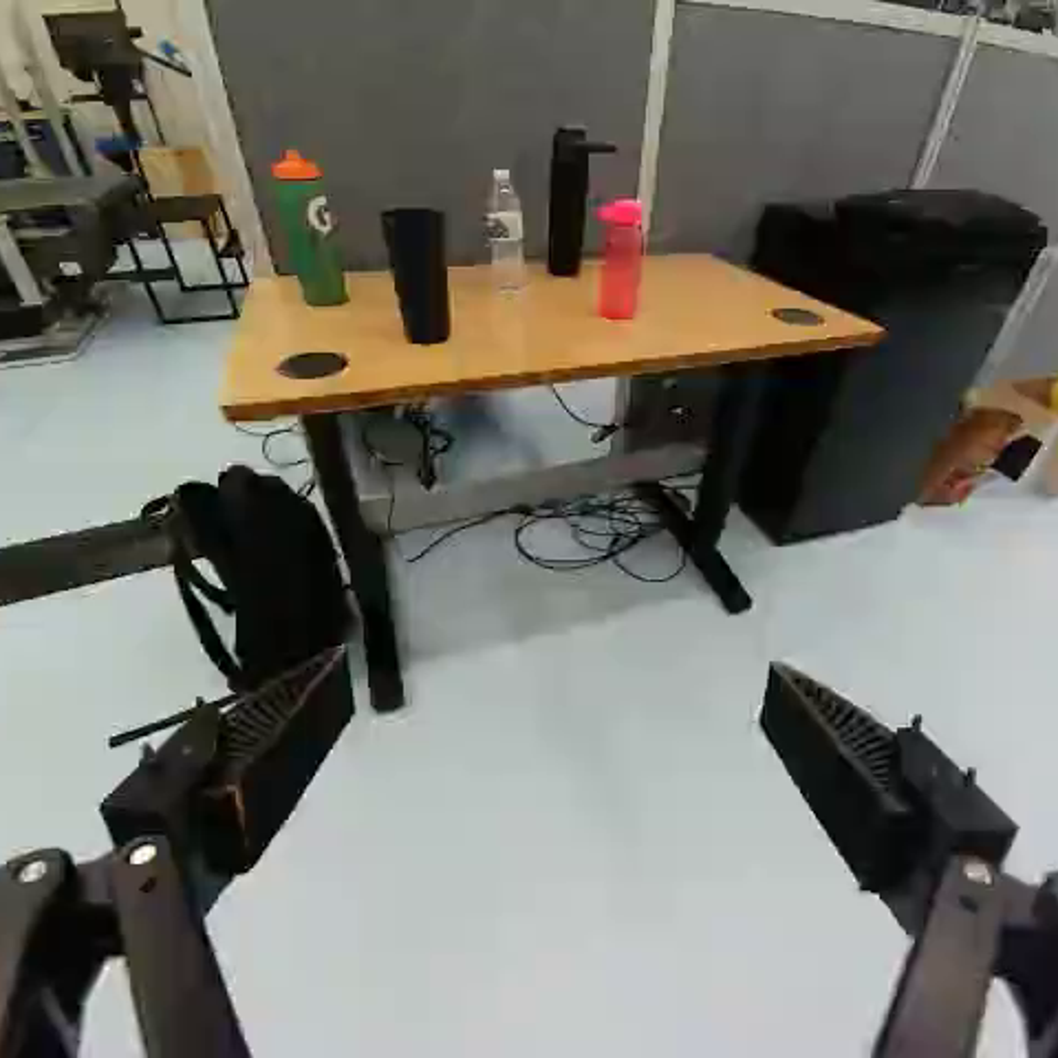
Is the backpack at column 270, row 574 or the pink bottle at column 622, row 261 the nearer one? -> Pretty sure it's the pink bottle.
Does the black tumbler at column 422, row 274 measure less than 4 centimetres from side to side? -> No
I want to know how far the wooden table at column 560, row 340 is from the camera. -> The wooden table at column 560, row 340 sits about 900 millimetres away.
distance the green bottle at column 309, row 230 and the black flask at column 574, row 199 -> Approximately 523 millimetres.
